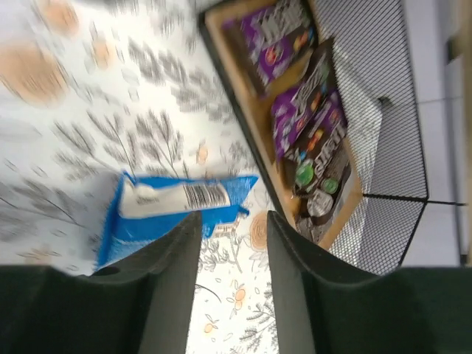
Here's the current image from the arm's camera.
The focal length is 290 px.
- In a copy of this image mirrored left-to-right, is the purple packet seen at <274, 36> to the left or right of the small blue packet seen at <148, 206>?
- Left.
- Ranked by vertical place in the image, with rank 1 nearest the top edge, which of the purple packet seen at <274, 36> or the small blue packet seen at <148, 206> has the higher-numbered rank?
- The small blue packet.
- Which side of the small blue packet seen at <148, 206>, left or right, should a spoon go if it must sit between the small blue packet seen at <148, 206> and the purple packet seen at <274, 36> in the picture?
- Right.
